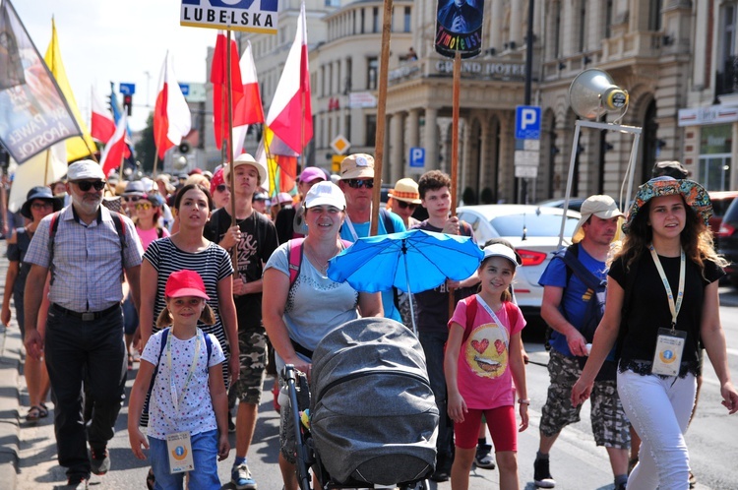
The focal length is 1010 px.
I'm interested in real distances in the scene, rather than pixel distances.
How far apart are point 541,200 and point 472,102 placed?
17.1ft

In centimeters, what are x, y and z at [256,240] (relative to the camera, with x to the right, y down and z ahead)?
(-78, -3, 702)

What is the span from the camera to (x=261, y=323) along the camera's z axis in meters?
6.88

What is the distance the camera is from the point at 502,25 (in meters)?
49.8

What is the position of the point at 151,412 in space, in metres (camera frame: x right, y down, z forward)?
(-1.09, 0.84, 5.05)

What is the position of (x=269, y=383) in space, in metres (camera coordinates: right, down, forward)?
(-1.00, 1.39, 10.20)

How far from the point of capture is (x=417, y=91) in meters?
47.4

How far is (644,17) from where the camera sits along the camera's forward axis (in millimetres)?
35406

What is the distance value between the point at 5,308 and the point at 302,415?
4152 millimetres

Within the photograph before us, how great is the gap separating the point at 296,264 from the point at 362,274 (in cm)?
34

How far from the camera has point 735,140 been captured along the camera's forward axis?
29.7m

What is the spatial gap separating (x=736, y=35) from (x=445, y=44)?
2639cm

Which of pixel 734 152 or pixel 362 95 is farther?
pixel 362 95

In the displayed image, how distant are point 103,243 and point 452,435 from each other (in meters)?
2.48

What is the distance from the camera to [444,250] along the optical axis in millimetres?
5039

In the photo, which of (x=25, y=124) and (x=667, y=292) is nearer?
(x=667, y=292)

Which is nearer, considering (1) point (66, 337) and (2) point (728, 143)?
(1) point (66, 337)

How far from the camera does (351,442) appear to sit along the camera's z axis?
3783mm

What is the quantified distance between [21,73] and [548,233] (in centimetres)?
672

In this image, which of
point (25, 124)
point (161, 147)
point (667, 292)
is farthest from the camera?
point (161, 147)

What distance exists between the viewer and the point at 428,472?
386 centimetres

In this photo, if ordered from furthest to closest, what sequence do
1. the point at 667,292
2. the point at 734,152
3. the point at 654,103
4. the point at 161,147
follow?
the point at 654,103
the point at 734,152
the point at 161,147
the point at 667,292

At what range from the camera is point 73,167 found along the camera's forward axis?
6.02m
